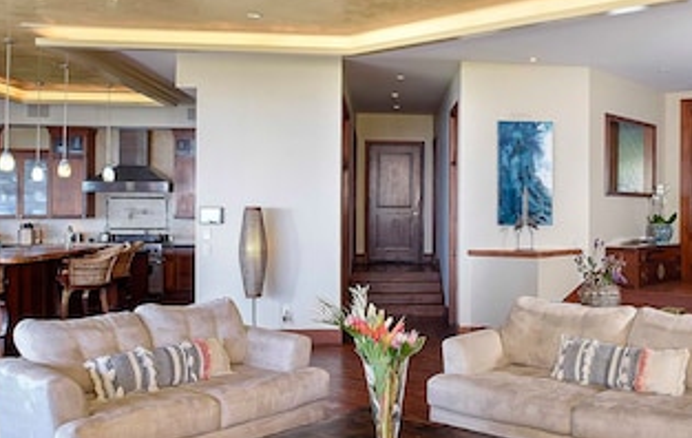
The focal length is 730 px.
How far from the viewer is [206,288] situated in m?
7.93

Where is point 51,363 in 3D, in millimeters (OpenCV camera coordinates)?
(-1445, 741, 3965)

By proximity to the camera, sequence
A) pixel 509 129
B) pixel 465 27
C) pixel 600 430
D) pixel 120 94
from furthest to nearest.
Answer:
1. pixel 120 94
2. pixel 509 129
3. pixel 465 27
4. pixel 600 430

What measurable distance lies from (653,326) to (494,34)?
3339 mm

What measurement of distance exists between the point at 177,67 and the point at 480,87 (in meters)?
3.12

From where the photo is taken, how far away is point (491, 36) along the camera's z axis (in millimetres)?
6400

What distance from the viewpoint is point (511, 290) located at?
296 inches

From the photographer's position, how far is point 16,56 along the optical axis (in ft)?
29.1

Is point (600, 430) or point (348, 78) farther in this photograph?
point (348, 78)

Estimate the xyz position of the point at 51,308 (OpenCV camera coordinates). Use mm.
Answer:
(-3230, 1033, 8897)

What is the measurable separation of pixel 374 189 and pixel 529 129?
4901 mm

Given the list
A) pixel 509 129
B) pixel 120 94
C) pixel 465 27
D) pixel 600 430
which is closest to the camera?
pixel 600 430

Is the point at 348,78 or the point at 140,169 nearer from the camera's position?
the point at 348,78

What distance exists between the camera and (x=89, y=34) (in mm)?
7444

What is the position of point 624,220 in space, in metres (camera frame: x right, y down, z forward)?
(3.35, 0.01, 8.32)

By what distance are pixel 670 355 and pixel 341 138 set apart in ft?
15.7

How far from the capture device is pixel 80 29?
24.3 feet

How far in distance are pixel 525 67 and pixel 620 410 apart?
519 cm

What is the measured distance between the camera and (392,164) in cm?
1227

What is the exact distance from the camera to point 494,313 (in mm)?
7647

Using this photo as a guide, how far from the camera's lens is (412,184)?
12213mm

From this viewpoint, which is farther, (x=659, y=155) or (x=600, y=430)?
(x=659, y=155)

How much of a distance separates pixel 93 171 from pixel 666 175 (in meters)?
8.40
